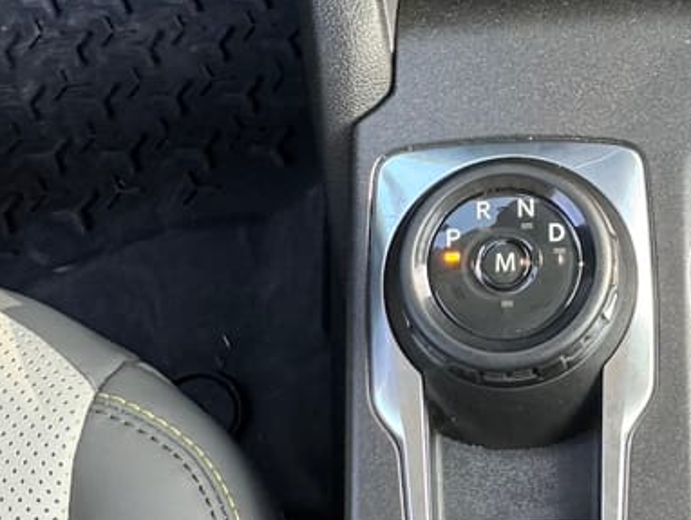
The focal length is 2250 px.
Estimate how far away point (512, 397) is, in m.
0.618
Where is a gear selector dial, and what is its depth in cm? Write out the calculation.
Position in the image: (511, 294)
Edge pixels: (498, 441), (521, 163)
Span in pixels = √((521 − 498)² + (441 − 163)²) = 279 px
Physical span ≈ 7.7 cm
Depth = focal length × physical span ÷ span in pixels = 2250 × 7.7 ÷ 279 = 62.1 cm
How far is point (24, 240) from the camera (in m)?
0.941
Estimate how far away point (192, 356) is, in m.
0.905
